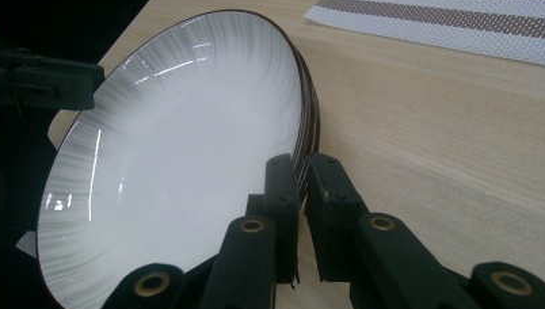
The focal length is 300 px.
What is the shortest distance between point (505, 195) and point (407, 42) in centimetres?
9.8

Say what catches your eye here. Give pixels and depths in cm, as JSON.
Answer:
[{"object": "striped mat", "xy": [446, 19], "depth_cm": 16.5}]

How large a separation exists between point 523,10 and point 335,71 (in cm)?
9.7

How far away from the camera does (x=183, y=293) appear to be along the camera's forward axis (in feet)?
0.17

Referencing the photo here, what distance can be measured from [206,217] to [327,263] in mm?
103

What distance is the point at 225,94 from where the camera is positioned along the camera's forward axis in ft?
0.63

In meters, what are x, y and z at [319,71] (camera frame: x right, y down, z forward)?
(0.030, -0.054, 0.192)

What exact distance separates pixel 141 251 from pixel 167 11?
0.28 meters

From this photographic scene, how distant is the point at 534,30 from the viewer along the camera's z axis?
140mm

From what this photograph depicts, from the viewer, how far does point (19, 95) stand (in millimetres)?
181

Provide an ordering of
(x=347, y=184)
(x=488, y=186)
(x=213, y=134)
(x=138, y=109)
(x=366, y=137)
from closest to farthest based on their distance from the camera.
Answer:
(x=347, y=184) < (x=488, y=186) < (x=366, y=137) < (x=213, y=134) < (x=138, y=109)

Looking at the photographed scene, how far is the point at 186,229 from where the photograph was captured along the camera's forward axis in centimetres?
16.6

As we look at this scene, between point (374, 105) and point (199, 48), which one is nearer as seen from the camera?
point (374, 105)

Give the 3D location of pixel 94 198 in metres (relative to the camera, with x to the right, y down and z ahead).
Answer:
(-0.121, 0.030, 0.199)

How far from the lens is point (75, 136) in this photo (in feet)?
0.69

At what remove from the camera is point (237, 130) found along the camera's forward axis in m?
0.18

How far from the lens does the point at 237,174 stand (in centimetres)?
16.6

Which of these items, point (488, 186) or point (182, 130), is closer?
point (488, 186)
